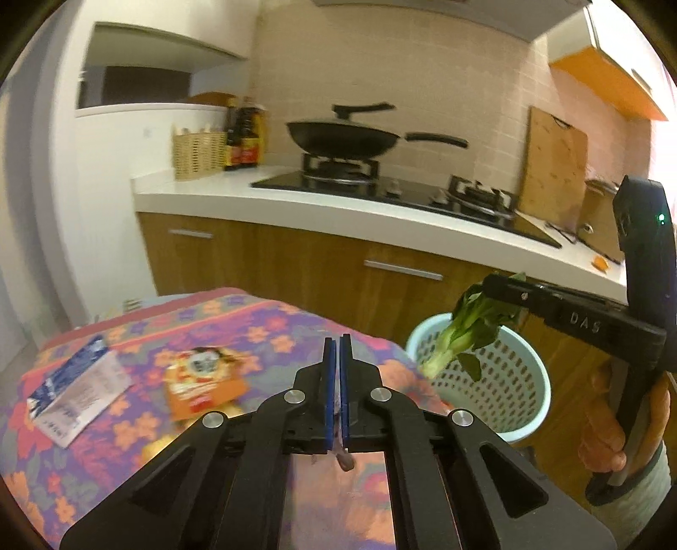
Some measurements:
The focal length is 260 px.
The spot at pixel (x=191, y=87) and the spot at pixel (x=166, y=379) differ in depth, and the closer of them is the spot at pixel (x=166, y=379).
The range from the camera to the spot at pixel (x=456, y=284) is 45.4 cm.
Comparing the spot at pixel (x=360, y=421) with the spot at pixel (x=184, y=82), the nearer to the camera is the spot at pixel (x=360, y=421).
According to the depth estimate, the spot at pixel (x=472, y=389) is 49.1 cm from the camera.
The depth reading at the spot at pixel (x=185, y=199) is 48.4 cm.
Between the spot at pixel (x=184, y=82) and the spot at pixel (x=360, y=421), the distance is 141.9 cm.
